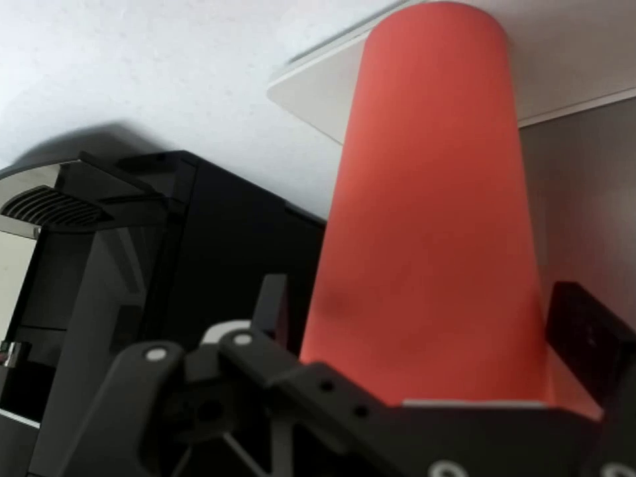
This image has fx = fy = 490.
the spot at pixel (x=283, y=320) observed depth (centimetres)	13.8
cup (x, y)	(x=432, y=166)
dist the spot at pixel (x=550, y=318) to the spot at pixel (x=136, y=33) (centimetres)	23.5
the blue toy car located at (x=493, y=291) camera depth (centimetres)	not in view
